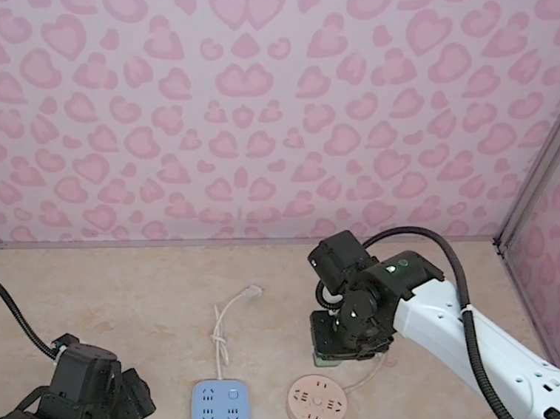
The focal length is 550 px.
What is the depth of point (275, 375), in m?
1.018
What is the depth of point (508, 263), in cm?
125.4
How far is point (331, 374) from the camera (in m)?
1.011
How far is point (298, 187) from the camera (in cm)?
115.8
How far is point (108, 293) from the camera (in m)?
1.155
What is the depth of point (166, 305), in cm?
112.7
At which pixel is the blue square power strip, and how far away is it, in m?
(222, 409), 0.939 m
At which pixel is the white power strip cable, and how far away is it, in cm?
(252, 290), 111.5 cm
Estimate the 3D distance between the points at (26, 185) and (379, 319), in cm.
83.1
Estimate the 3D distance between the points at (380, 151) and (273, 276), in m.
0.327
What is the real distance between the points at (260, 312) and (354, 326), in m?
0.408
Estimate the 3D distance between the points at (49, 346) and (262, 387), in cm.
43.2
